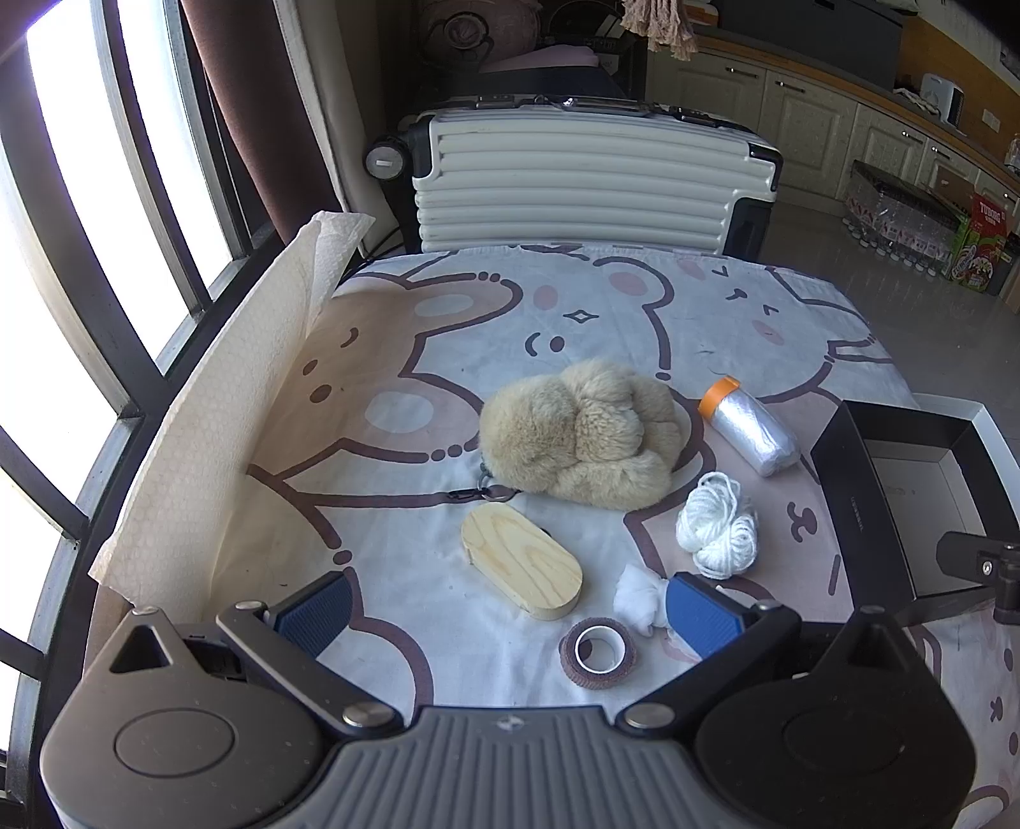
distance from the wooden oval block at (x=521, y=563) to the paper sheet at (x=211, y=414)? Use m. 0.235 meters
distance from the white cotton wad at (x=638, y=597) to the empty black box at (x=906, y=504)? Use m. 0.303 meters
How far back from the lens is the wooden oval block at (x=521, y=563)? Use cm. 30.1 centimeters
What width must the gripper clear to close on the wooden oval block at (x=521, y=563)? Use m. 0.048 meters
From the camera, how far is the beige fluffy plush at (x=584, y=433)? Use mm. 315 millimeters
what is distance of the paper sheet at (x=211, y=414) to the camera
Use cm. 28.0 centimeters
